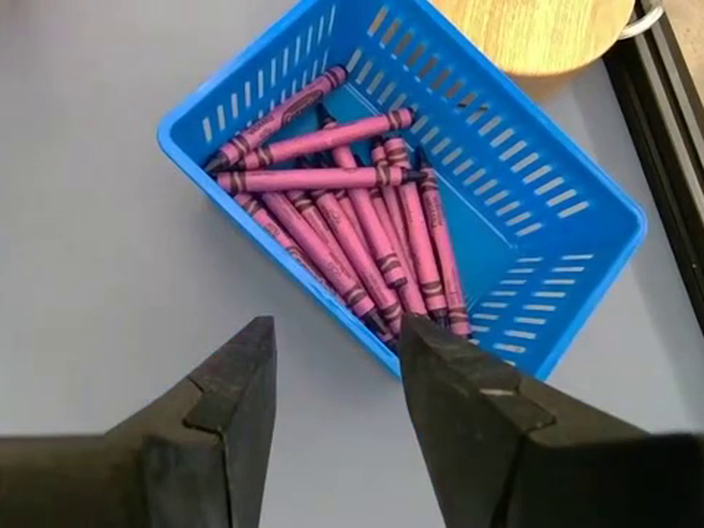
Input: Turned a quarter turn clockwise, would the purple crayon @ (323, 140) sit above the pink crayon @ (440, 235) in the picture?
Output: yes
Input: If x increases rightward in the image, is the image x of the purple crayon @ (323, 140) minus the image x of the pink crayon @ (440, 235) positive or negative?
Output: negative
